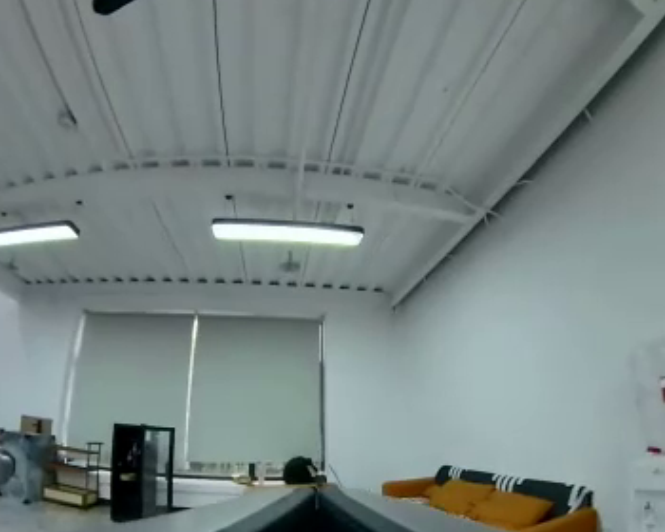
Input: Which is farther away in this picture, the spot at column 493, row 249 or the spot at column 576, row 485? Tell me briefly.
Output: I think the spot at column 493, row 249.
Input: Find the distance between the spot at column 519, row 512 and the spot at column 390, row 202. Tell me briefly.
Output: I'd say 7.6ft.
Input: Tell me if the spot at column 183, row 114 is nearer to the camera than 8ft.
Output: Yes.
